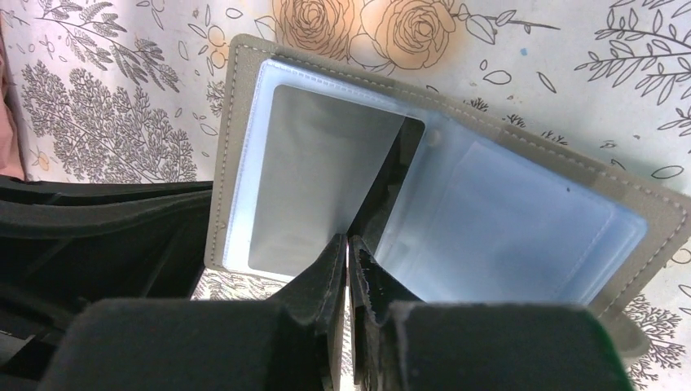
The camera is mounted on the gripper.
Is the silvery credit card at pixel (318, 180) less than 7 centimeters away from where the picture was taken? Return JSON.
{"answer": false}
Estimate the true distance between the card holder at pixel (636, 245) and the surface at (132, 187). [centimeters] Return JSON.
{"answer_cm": 19.5}
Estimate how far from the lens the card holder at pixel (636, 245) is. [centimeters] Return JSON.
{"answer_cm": 12.0}
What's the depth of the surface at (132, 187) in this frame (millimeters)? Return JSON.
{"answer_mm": 149}
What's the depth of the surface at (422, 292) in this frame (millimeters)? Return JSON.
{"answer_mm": 148}
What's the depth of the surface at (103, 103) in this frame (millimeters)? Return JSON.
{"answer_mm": 207}
